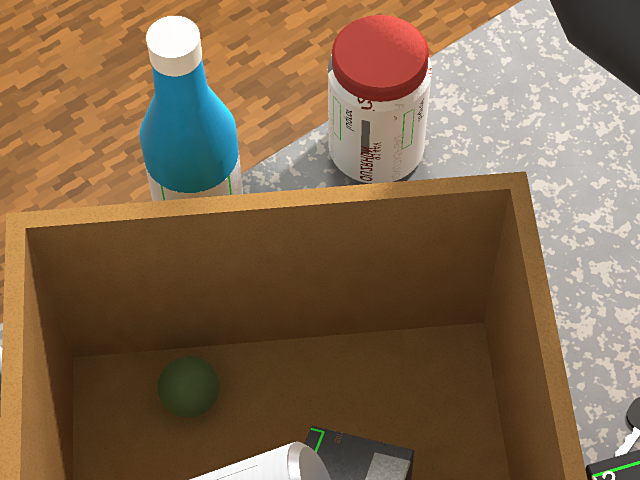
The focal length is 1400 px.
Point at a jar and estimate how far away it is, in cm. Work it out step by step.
Location: (378, 98)
Endpoints: (328, 99), (428, 99)
Size in the image = 428 - 328 = 100 px
Actual size ~ 6.8 cm
Distance = focal length * actual size / size in the image = 1400 * 6.8 / 100 = 95.2 cm
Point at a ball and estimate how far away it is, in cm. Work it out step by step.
Location: (188, 386)
Endpoints: (166, 408), (209, 365)
Size in the image = sqrt((209 - 166)**2 + (408 - 365)**2) = 61 px
Actual size ~ 3.9 cm
Distance = focal length * actual size / size in the image = 1400 * 3.9 / 61 = 89.5 cm
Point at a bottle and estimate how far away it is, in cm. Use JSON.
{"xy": [186, 121], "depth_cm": 82.7}
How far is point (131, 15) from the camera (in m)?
2.200
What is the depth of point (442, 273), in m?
0.884
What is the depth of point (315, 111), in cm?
210.2
